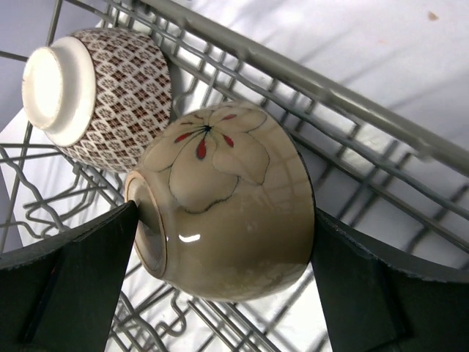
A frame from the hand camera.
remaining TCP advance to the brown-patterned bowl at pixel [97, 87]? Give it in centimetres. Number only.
8.0
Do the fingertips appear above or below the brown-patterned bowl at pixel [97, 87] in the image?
below
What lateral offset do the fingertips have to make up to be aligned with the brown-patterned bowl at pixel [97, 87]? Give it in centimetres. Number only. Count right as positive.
-8.4
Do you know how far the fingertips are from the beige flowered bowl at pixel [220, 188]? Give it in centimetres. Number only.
4.0
